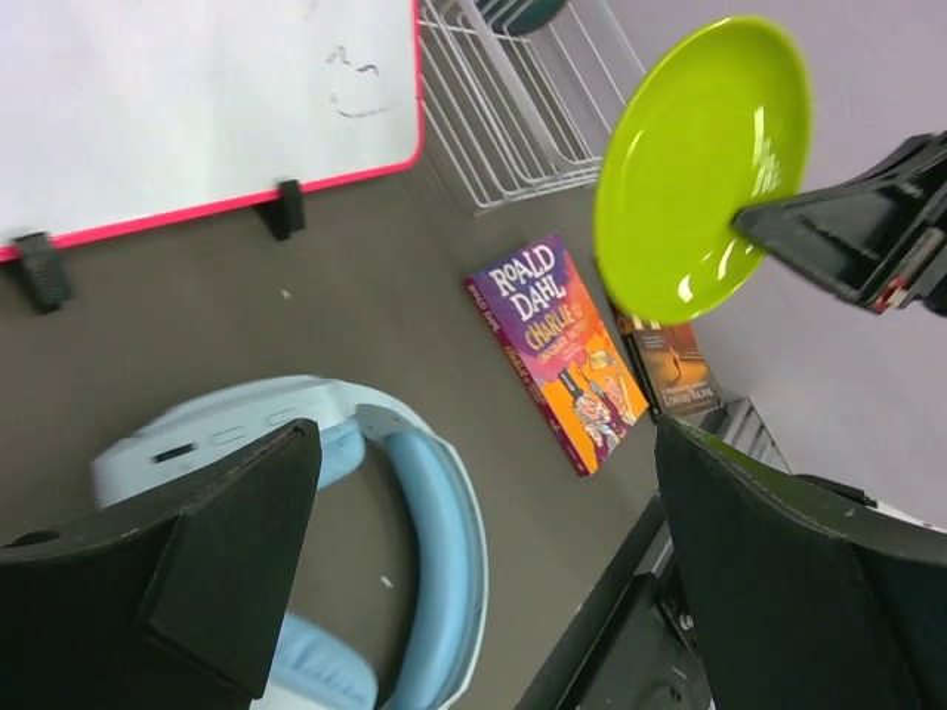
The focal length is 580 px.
<question>Tool tip moves 43 cm along its heading. Still short of the whiteboard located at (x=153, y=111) afterwards?</question>
<answer>No.</answer>
<question>left/right distance from the fingertips to the whiteboard
Measure in cm.</question>
<answer>16.3 cm to the left.</answer>
<question>Looking at the gripper, is the headphones off to its left or its right?</question>
<answer>Left.</answer>
